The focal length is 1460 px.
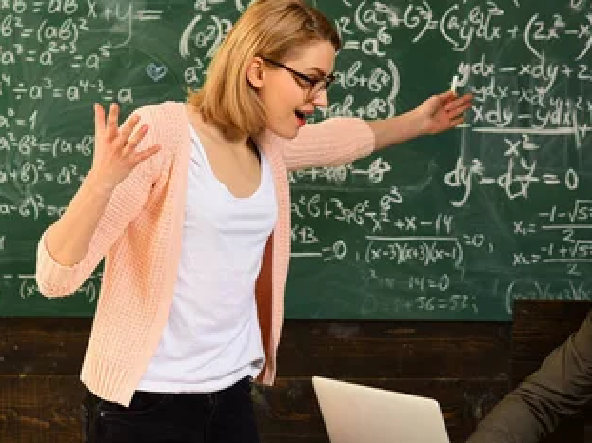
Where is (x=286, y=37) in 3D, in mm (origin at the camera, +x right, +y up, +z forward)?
(-18, 343, 2715)

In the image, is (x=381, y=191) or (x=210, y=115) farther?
(x=381, y=191)

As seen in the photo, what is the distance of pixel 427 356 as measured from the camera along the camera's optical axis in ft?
12.9

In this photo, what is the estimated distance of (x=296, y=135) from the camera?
2.88 m

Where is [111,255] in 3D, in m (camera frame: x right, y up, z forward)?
(-0.34, -0.06, 2.72)

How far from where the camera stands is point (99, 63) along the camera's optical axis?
3.90m

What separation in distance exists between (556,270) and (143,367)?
5.31ft

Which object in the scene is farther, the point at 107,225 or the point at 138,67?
the point at 138,67

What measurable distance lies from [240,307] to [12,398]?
142cm

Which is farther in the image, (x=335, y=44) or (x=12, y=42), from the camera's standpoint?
(x=12, y=42)

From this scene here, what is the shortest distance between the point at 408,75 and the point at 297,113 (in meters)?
1.17

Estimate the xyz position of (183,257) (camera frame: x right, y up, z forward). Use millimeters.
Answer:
(-203, -65, 2657)

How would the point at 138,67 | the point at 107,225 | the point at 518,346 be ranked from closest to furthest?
the point at 107,225
the point at 518,346
the point at 138,67

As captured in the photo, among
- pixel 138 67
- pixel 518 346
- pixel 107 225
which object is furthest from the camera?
pixel 138 67

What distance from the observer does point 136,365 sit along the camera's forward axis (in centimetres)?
261

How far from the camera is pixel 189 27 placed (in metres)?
3.90

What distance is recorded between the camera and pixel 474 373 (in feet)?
12.9

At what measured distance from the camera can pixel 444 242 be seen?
3.91 metres

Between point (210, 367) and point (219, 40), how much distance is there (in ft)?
4.70

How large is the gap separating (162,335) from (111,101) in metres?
1.36

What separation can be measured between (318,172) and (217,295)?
1.29 metres

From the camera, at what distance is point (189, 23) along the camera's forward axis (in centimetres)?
390

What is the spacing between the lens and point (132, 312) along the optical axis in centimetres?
264
